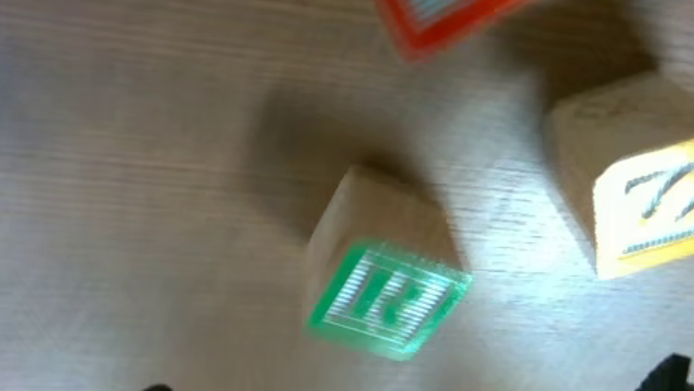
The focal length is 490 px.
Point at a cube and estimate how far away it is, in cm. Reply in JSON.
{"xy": [654, 164], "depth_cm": 9.3}
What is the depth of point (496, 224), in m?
0.139
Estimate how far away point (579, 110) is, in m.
0.112
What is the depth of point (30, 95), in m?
0.104
